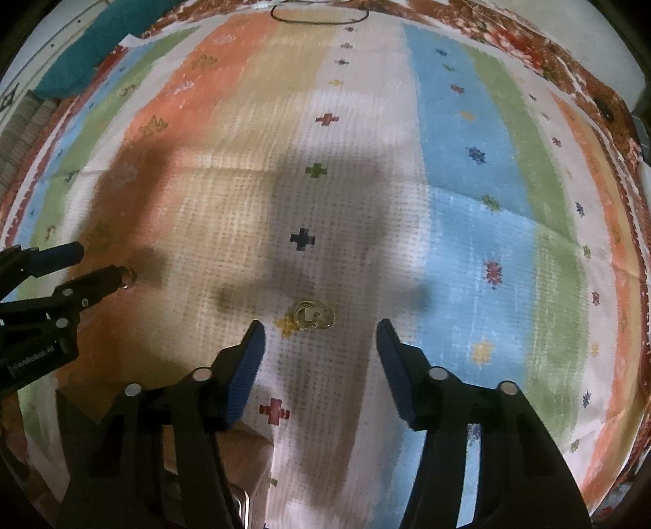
[INFO] z offset the surface at x=370, y=62 from the surface at x=341, y=326: 71 mm.
[INFO] additional distance the surface at x=254, y=416 beyond the surface at x=200, y=407: 75 mm.
[INFO] distance from camera to the surface at x=438, y=156: 183 mm.
